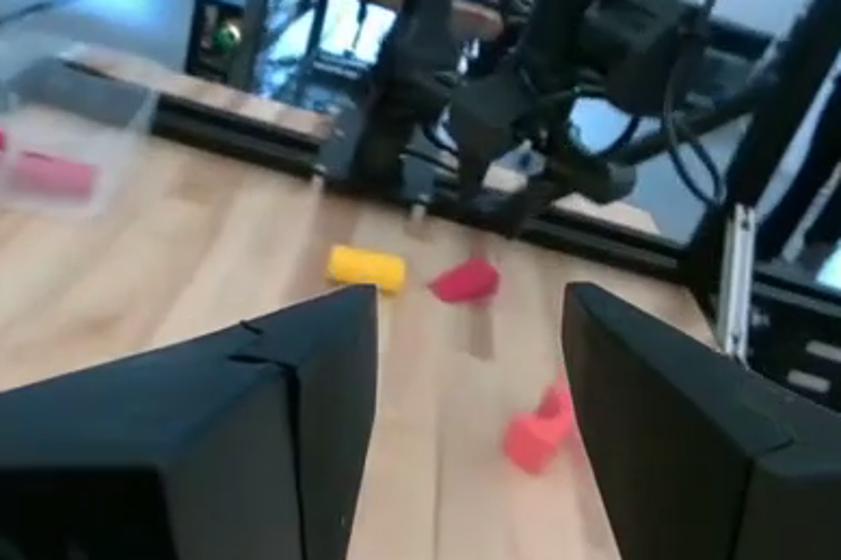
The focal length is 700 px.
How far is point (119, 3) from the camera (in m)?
3.57
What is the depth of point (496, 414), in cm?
49.5
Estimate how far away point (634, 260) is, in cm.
75.5
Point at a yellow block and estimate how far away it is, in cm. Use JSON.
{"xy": [359, 267], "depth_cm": 57.3}
